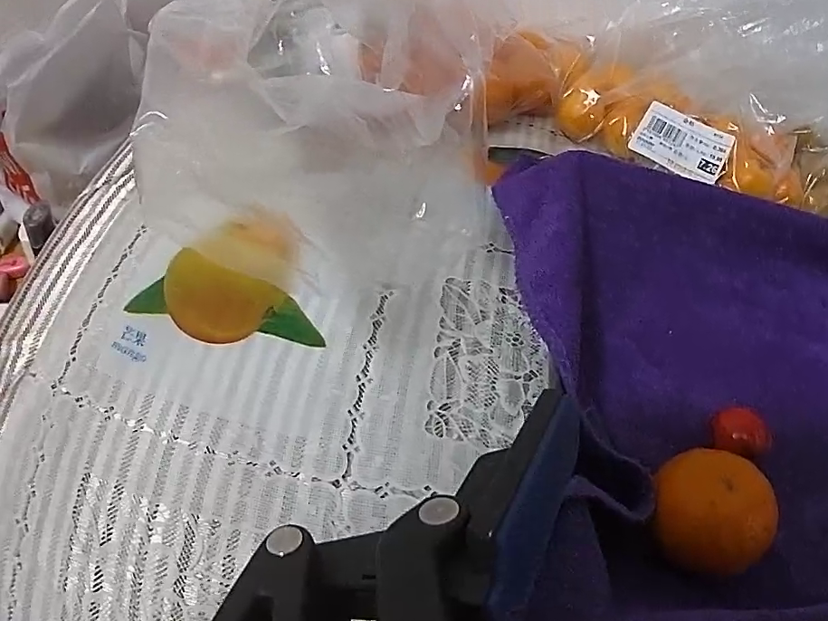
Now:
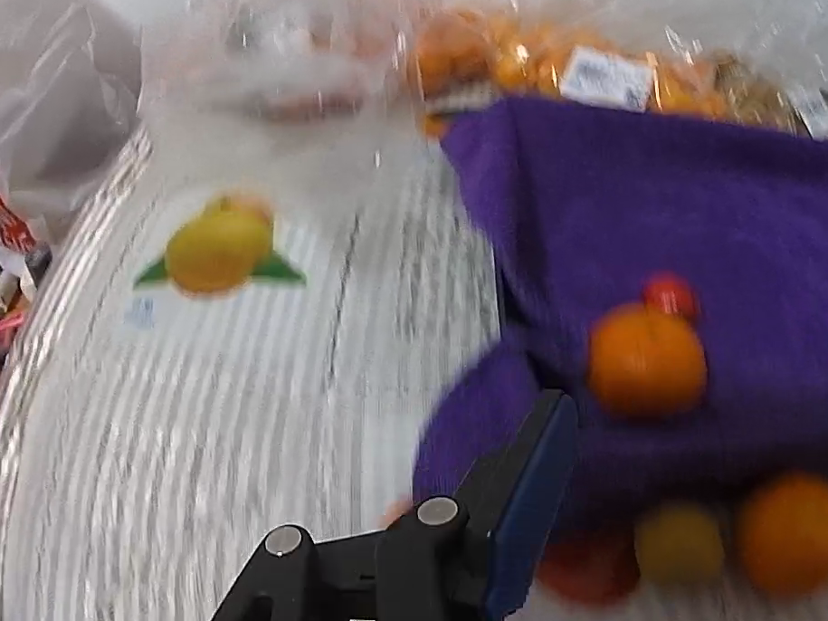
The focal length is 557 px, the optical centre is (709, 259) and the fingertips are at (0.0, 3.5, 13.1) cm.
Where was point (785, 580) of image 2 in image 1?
out of view
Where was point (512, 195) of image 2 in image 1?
[573, 272]
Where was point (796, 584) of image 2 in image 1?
out of view
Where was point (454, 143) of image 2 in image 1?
[512, 198]
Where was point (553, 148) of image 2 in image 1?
[620, 219]
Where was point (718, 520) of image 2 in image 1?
out of view
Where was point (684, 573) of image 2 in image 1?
out of view
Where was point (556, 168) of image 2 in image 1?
[623, 244]
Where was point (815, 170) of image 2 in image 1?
out of view
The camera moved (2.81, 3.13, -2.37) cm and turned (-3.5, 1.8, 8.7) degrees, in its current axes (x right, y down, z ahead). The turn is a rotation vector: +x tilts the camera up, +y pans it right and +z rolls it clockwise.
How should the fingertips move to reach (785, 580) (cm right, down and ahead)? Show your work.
Same point in image 1: out of view, so can't triangulate
Depth ≈ 14.6 cm
Right of the camera ≈ 2.3 cm
Down from the camera ≈ 9.6 cm
From the fingertips = (right, down, depth) - fingertips = (2.3, 9.6, 14.6) - (0.0, 3.5, 13.1) = (2.3, 6.1, 1.5) cm
Would the fingertips close on that exact spot? no
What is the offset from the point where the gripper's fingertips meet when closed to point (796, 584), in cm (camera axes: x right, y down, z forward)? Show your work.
Same point in image 1: out of view, so can't triangulate
Depth ≈ 14.6 cm
Right of the camera ≈ 2.6 cm
Down from the camera ≈ 9.8 cm
From the fingertips = (right, down, depth) - fingertips = (2.6, 9.8, 14.6) - (0.0, 3.5, 13.1) = (2.6, 6.3, 1.5) cm
Would the fingertips close on that exact spot? no
